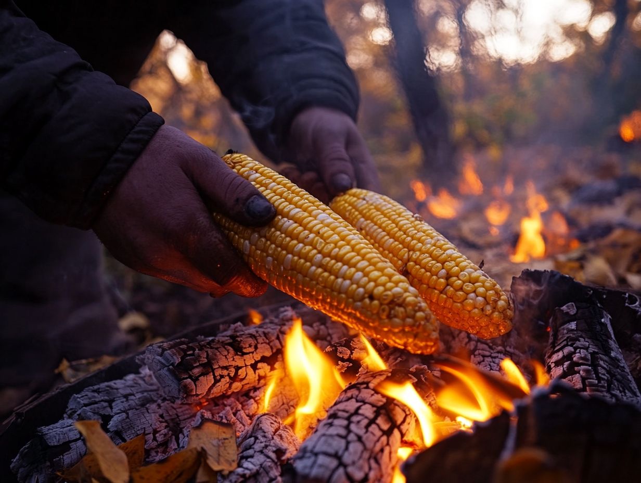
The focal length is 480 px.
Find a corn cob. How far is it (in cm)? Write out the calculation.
Pixel: (329, 263)
Edges: (223, 159), (434, 350)
Apparent size = sqrt((434 - 223)**2 + (350 - 159)**2) = 285 px
True size ~ 18.5 cm
Depth = focal length * true size / apparent size = 480 * 18.5 / 285 = 31.2 cm
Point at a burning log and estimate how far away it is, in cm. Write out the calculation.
Pixel: (227, 357)
Edges: (156, 377), (343, 328)
Apparent size = sqrt((343 - 156)**2 + (377 - 328)**2) = 193 px
True size ~ 14.4 cm
Depth = focal length * true size / apparent size = 480 * 14.4 / 193 = 35.8 cm
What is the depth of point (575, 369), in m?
0.31
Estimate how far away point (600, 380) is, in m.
0.30
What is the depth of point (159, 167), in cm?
32.1
